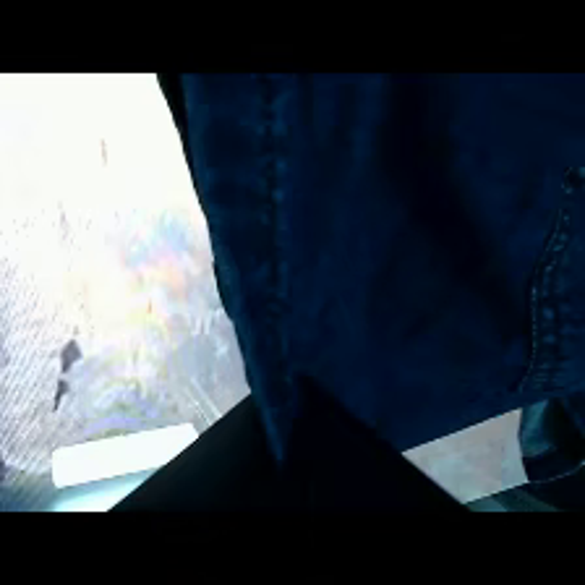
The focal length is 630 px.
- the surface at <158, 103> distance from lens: 17.5cm
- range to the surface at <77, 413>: 19.6cm
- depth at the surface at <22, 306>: 17.9cm
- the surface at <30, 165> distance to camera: 16.7cm
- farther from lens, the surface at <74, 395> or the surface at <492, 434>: the surface at <492, 434>
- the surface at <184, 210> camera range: 18.8cm
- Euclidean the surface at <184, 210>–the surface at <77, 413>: 7.2cm
